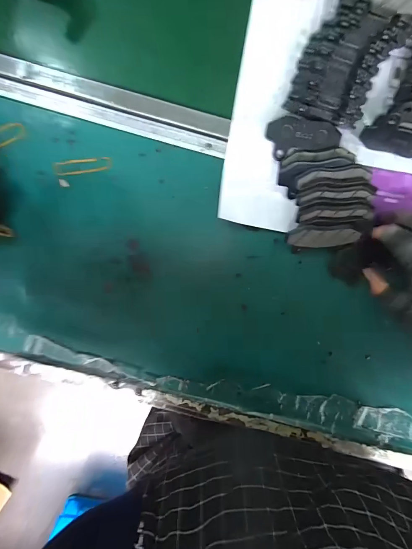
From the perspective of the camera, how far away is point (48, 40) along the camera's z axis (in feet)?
0.97

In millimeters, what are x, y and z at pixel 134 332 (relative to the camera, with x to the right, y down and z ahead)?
(-79, 64, 318)

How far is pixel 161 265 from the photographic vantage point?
31.5 cm

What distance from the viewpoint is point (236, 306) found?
1.052 feet

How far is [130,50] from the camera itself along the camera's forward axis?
302 mm

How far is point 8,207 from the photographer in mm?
299

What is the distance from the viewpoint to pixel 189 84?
0.30 m

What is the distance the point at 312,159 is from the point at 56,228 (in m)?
0.27

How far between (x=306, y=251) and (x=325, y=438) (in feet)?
0.70

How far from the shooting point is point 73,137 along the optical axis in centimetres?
29.8

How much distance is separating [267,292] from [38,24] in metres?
0.37

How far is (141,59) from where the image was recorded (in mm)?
303

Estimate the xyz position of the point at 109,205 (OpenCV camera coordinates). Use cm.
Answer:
(-10.2, -7.3, 30.5)

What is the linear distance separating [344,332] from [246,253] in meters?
0.14

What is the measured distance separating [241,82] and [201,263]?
0.628ft

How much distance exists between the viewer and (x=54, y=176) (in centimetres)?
29.8

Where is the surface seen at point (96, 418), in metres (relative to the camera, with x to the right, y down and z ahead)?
(-0.550, 0.725, 1.443)

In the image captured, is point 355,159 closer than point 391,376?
Yes

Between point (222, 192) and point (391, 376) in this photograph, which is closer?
point (222, 192)

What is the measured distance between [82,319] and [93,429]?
4.517 ft
